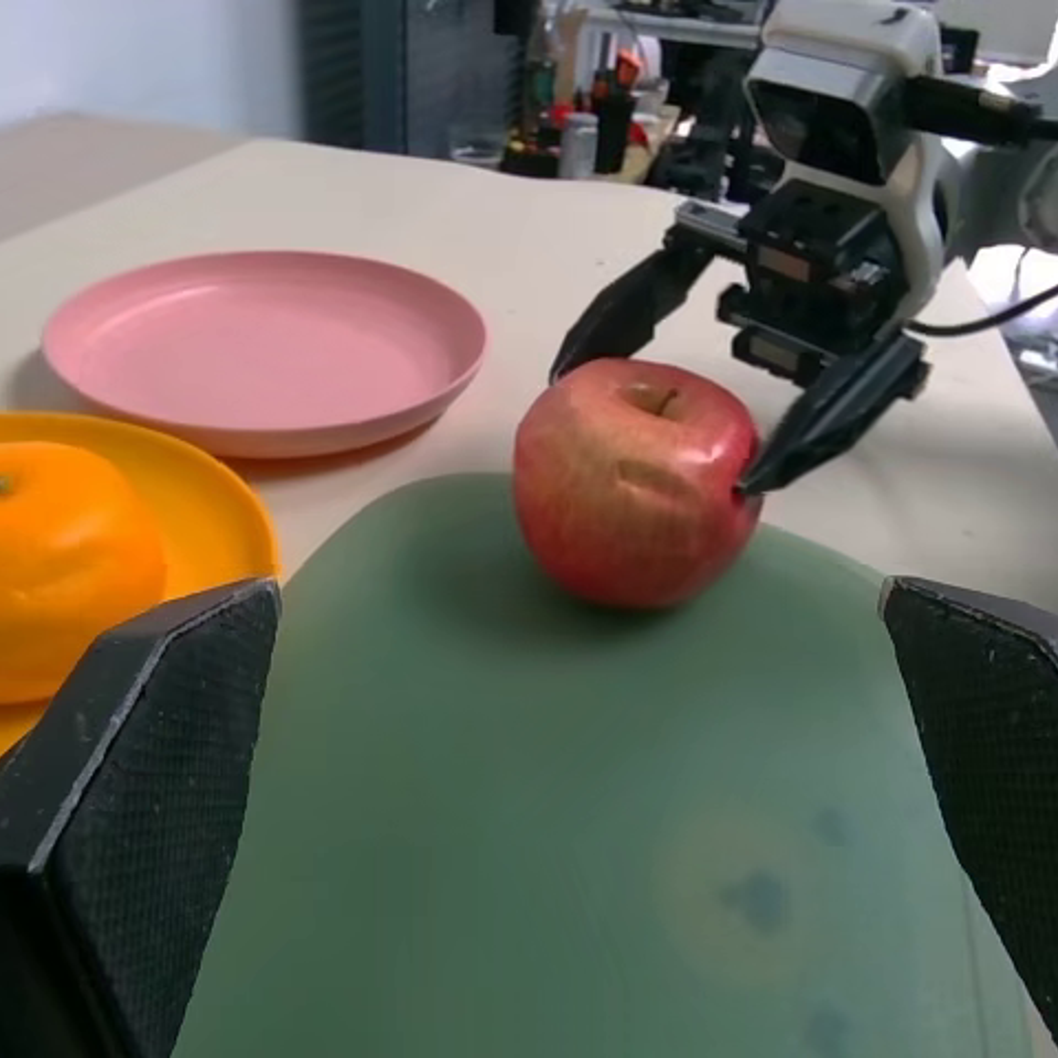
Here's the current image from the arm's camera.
Operator: The apple: how wide?
a. 2.4 centimeters
b. 4.0 centimeters
c. 6.6 centimeters
Robot: c. 6.6 centimeters
Operator: What depth would a depth sensor at the camera report for the apple?
a. 24.7 centimeters
b. 43.7 centimeters
c. 7.9 centimeters
d. 14.0 centimeters
Robot: a. 24.7 centimeters
Operator: How far is the orange from me, looking through this camera?
a. 87.4 centimeters
b. 42.2 centimeters
c. 20.4 centimeters
Robot: c. 20.4 centimeters
